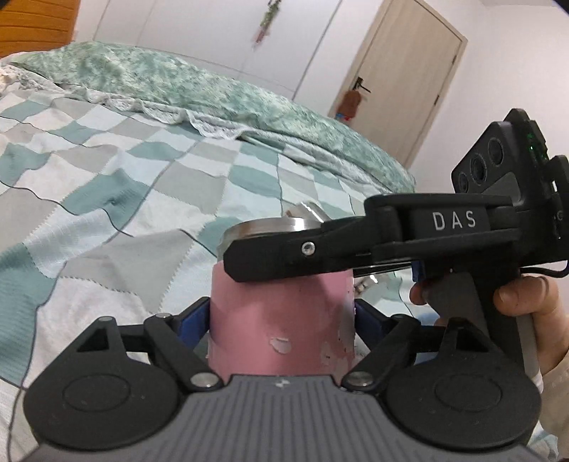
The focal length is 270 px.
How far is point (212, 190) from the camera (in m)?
0.382
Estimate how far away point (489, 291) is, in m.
0.101
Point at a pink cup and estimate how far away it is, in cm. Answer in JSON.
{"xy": [281, 320], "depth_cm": 10.8}
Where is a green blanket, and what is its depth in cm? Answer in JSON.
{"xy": [213, 89], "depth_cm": 76.2}
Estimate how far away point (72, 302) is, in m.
0.135
